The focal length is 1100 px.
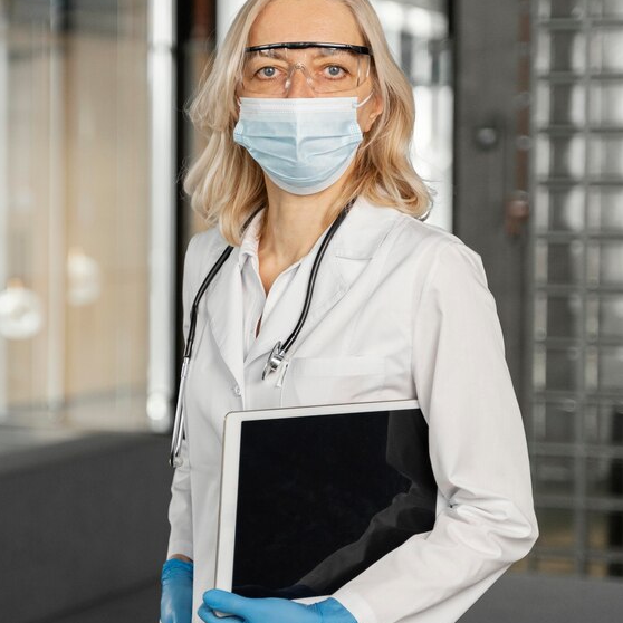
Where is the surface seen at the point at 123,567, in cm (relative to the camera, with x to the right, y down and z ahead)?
(-49, 67, 284)

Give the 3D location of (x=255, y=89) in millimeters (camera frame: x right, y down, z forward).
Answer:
(-72, -283, 1401)

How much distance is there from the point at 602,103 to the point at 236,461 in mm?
3295

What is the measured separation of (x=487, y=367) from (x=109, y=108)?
15.4 ft

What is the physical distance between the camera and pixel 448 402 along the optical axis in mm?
1222

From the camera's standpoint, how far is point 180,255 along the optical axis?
17.4 feet

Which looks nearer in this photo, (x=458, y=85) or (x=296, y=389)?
(x=296, y=389)

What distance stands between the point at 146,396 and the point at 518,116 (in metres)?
2.43

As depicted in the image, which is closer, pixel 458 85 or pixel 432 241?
pixel 432 241

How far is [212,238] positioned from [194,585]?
0.50 m

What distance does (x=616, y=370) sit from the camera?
4.15 meters

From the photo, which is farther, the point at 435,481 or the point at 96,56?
the point at 96,56

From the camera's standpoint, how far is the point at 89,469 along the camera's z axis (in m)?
2.81

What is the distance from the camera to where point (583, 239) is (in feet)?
13.6

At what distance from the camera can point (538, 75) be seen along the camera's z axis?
4174mm

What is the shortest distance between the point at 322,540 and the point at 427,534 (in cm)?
12

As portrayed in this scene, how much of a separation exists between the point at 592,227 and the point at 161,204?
2.28 meters

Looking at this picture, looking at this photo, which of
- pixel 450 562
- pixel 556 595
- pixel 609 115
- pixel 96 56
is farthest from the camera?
pixel 96 56

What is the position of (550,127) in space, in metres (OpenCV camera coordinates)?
(0.91, -0.70, 4.18)

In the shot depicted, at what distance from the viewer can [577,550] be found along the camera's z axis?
422cm

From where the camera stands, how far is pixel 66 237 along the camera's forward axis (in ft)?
18.6

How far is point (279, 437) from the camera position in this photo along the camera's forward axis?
1.19 m

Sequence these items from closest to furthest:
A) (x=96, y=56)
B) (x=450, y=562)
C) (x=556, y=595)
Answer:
(x=450, y=562) < (x=556, y=595) < (x=96, y=56)
